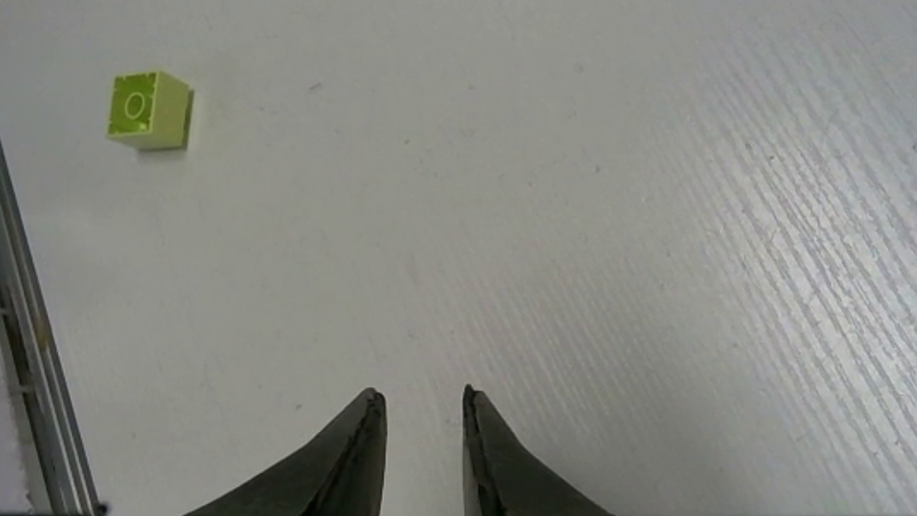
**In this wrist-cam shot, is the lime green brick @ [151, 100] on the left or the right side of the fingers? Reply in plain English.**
Going by the photo, left.

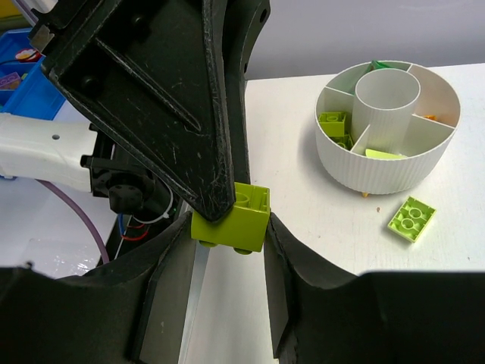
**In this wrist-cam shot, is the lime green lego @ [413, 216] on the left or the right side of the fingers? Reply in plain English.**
Going by the photo, right.

